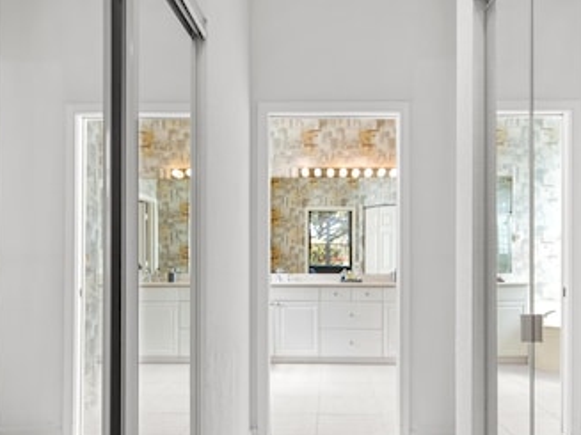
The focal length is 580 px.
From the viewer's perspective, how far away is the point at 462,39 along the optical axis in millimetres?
2364

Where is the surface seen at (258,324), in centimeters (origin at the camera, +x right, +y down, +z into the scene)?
(-20, 68, 364)

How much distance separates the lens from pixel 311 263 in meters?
7.37

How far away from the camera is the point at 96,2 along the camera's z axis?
148cm

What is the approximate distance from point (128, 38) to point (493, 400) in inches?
66.6

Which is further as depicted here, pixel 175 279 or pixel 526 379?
pixel 175 279

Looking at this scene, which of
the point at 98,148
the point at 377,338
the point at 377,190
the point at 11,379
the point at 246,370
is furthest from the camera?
the point at 377,190

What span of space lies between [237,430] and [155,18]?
214 centimetres

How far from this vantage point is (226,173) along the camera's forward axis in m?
2.91

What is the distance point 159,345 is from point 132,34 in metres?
0.95

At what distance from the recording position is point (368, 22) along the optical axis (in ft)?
12.5

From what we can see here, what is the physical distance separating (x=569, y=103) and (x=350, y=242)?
19.7 feet

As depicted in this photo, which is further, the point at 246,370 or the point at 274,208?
the point at 274,208

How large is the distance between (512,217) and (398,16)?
2.28m

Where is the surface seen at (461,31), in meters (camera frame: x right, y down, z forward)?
(0.70, -0.75, 2.40)

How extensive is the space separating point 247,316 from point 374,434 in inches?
48.4

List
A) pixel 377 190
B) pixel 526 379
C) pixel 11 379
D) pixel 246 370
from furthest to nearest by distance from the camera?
pixel 377 190 → pixel 246 370 → pixel 526 379 → pixel 11 379

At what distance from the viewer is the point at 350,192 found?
24.3 ft

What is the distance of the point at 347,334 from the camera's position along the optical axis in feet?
20.6

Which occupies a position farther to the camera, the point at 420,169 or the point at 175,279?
the point at 420,169

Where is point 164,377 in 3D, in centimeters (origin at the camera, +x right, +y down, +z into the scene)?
(-42, 54, 193)

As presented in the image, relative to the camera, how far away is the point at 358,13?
3810mm

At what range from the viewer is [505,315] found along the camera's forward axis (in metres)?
1.94
